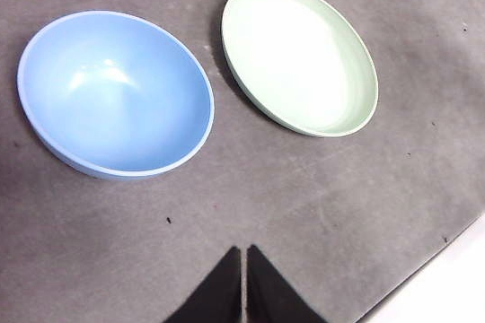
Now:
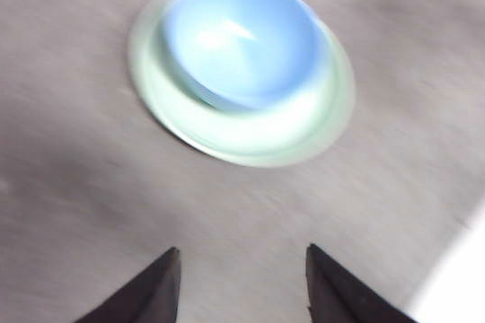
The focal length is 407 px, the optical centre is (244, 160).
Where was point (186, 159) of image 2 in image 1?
[241, 112]
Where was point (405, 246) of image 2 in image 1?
[397, 236]
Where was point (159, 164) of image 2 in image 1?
[220, 108]
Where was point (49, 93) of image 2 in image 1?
hidden
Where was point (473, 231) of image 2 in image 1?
[449, 242]
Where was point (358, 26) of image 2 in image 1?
[387, 61]
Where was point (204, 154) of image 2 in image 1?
[256, 113]
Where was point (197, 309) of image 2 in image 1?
[231, 229]
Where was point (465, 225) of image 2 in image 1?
[444, 236]
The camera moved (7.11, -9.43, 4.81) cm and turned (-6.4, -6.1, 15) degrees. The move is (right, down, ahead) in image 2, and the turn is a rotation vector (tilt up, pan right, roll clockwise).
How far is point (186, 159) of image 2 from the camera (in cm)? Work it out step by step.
Match in image 1: (241, 112)
Lens distortion: small
Without the rotation = (241, 112) rotated by (6.4, 6.1, -15) degrees = (266, 62)
Disparity in y = 62 - 159 = -97 px
Pixels from centre = 62 - 160 = -98 px
Depth = (focal length * move down - pixels from centre * move ahead) / disparity = (407 * (-9.43) - (-98) * 4.81) / (-97) = (-3838.01 - (-471.38)) / (-97) = -3366.63 / (-97) = 34.7 cm
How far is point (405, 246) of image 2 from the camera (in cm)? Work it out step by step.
Match in image 1: (397, 236)
Lens distortion: small
Without the rotation = (397, 236) rotated by (6.4, 6.1, -15) degrees = (456, 143)
Disparity in y = 143 - 246 = -103 px
Pixels from centre = 143 - 160 = -17 px
Depth = (focal length * move down - pixels from centre * move ahead) / disparity = (407 * (-9.43) - (-17) * 4.81) / (-103) = (-3838.01 - (-81.77)) / (-103) = -3756.24 / (-103) = 36.5 cm
